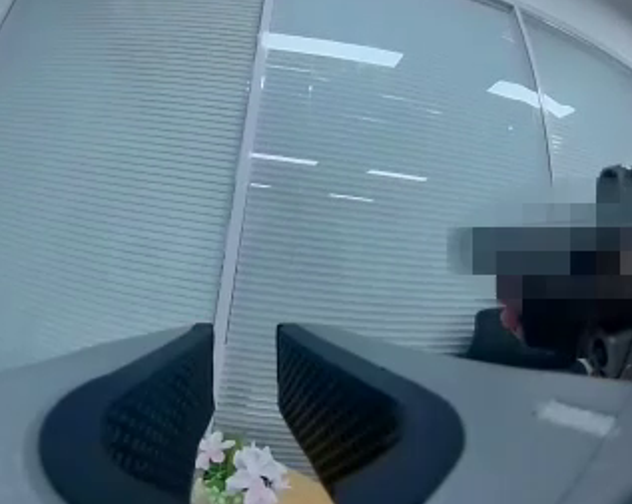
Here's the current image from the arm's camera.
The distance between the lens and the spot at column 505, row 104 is 0.993 m.
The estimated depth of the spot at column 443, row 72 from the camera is 0.934 m.
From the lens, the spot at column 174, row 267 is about 0.751 m away.
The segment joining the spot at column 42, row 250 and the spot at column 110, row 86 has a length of 0.557 m.
